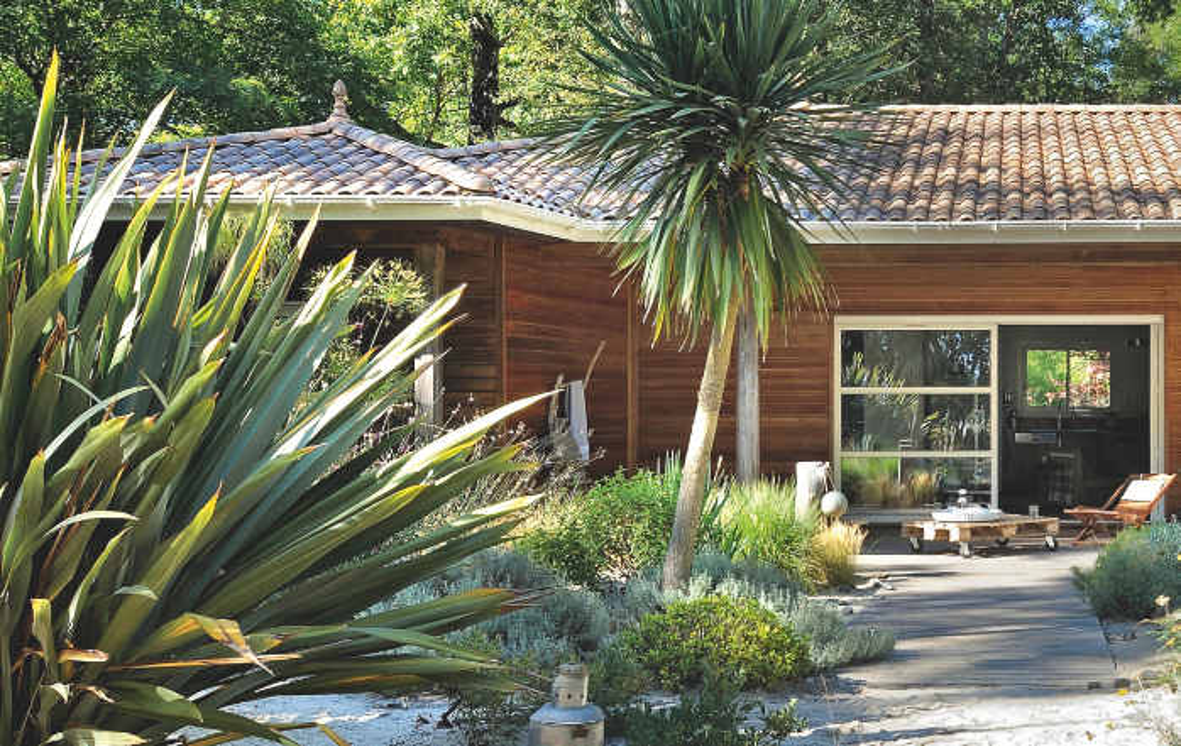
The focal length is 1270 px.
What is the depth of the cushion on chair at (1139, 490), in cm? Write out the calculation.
Endpoints: (1124, 490), (1159, 491)
Real size ~ 30.8 cm
Size in the image = sqrt((1159 - 1124)**2 + (491 - 490)**2) = 35 px
Distance from the camera = focal length * real size / size in the image = 1270 * 30.8 / 35 = 1117.6 cm
